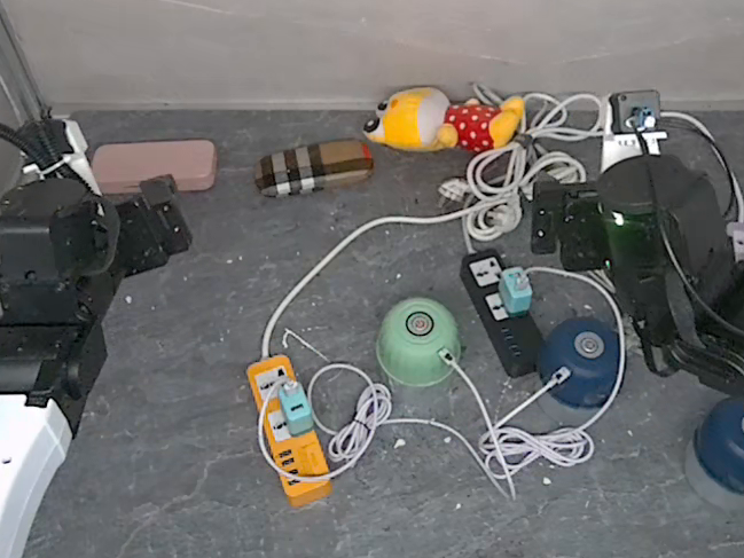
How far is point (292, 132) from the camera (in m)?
1.200
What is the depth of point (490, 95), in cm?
119.7
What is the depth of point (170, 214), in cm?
70.6
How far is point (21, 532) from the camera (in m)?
0.484
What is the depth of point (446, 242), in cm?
108.5
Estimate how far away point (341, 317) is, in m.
1.016
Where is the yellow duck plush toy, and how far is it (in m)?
(421, 116), 1.115 m
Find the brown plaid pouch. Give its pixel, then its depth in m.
(303, 171), 1.123 m
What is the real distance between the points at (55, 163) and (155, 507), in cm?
42.5
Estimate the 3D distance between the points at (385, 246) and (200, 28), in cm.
39.7
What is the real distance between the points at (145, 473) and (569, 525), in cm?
45.0
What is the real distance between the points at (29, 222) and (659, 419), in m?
0.701
